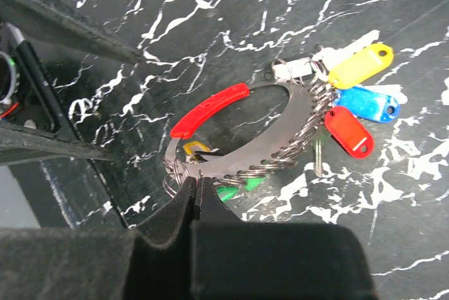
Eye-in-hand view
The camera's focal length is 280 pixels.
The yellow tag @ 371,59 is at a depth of 20.5 cm.
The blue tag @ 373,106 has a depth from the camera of 20.5 cm.
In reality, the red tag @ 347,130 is 2.1 cm wide.
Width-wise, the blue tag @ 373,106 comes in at 2.0 cm.
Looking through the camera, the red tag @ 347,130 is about 20.6 cm away.
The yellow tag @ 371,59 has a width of 2.1 cm.
